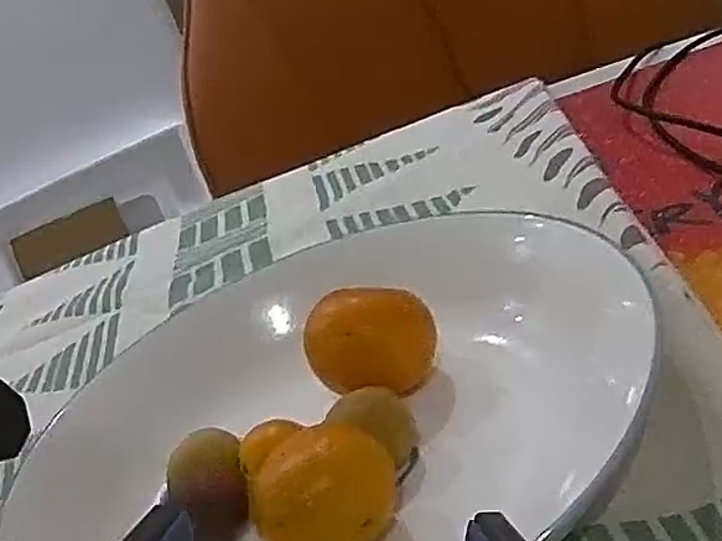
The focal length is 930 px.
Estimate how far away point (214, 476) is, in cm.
27.4
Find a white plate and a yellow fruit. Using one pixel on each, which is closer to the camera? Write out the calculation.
White plate: pixel (533, 409), depth ≈ 26.4 cm
Yellow fruit: pixel (327, 493), depth ≈ 23.9 cm
Comparison: 23.9 < 26.4
Closer: yellow fruit
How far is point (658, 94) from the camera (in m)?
0.474
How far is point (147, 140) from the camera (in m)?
1.774
